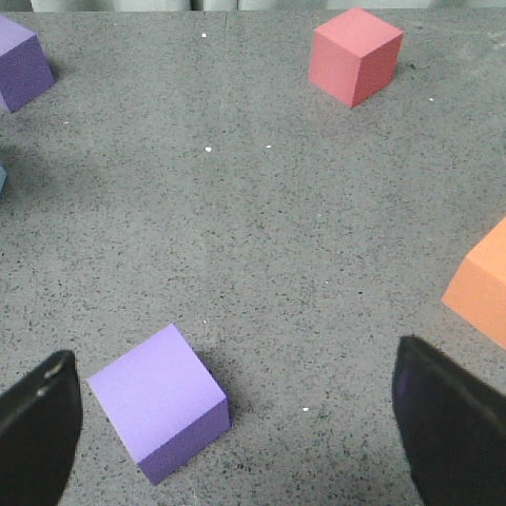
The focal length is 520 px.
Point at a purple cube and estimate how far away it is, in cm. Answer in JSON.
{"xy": [163, 403], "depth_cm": 29.8}
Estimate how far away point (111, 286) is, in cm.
41.5
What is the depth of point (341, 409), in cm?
35.4
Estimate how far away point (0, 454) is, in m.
0.080
